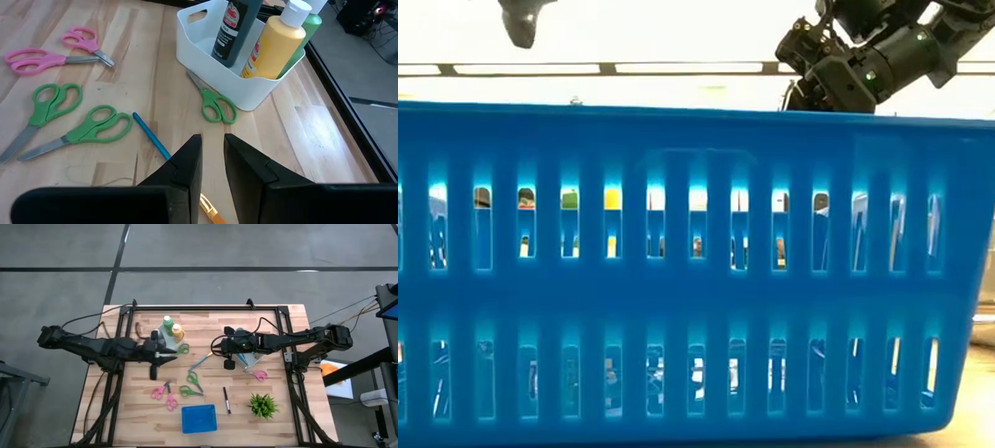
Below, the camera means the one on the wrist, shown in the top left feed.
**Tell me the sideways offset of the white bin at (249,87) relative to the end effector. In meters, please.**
0.064 meters right

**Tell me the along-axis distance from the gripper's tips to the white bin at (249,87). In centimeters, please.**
around 19.3 centimeters

